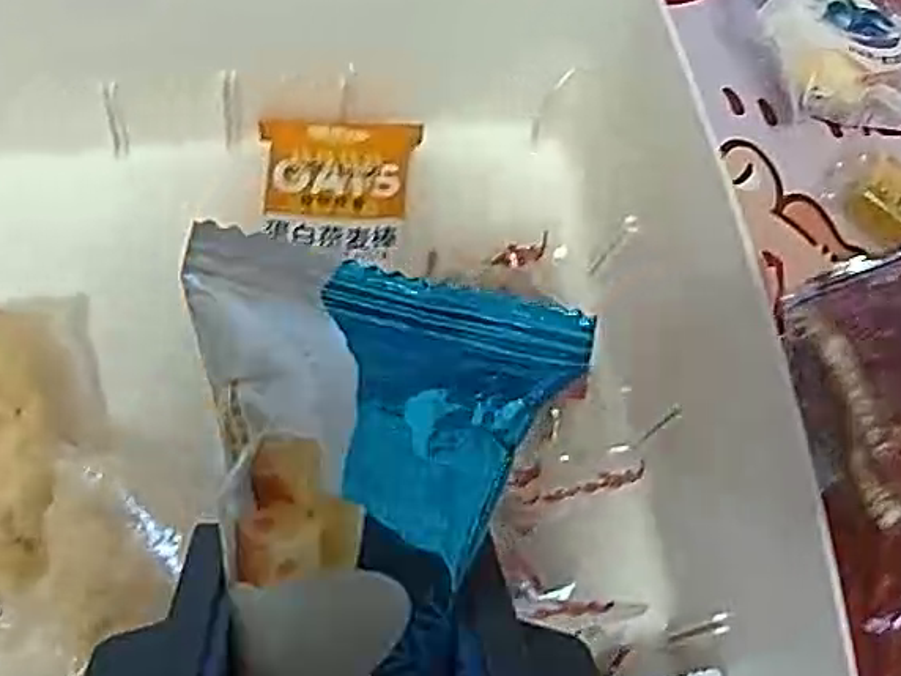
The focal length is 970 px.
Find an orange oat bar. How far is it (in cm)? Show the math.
Location: (329, 180)
Endpoints: (263, 187), (409, 195)
Size in pixels = √((409 - 263)² + (195 - 187)²) = 146 px
True size ≈ 4.4 cm
Distance from the camera = focal length × true size / size in pixels = 970 × 4.4 / 146 = 29.2 cm
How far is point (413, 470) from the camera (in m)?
0.102
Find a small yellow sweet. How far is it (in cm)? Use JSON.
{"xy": [887, 197], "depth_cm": 30.8}
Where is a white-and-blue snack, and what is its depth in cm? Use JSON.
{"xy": [832, 40], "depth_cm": 31.1}
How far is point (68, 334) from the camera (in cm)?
28.4
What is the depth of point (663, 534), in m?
0.257
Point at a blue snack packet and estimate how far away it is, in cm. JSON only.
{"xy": [440, 440], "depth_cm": 10.3}
